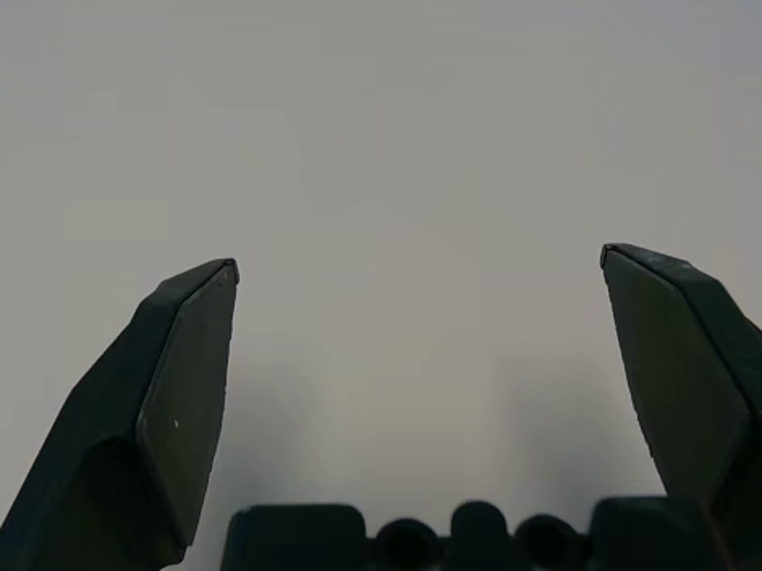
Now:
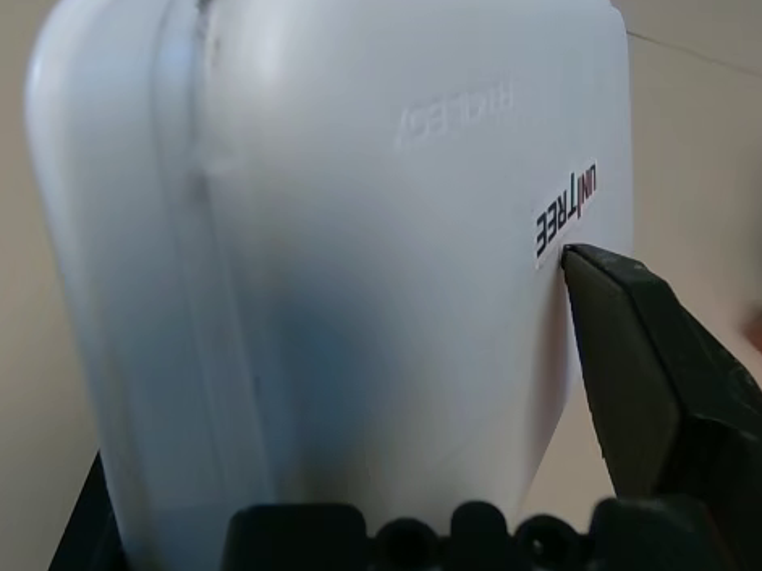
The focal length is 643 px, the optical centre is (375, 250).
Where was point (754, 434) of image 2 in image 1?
on the gripper
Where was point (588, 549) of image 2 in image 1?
on the gripper
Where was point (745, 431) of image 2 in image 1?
on the gripper
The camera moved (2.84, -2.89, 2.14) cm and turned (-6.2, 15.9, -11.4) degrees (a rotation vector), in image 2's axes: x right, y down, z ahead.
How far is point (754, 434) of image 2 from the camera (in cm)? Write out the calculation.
Same point in image 1: it moves with the camera, so can't triangulate
Depth by eye: about 7.2 cm
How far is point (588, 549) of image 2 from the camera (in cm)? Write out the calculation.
Same point in image 1: it moves with the camera, so can't triangulate
Depth by eye: about 6.2 cm
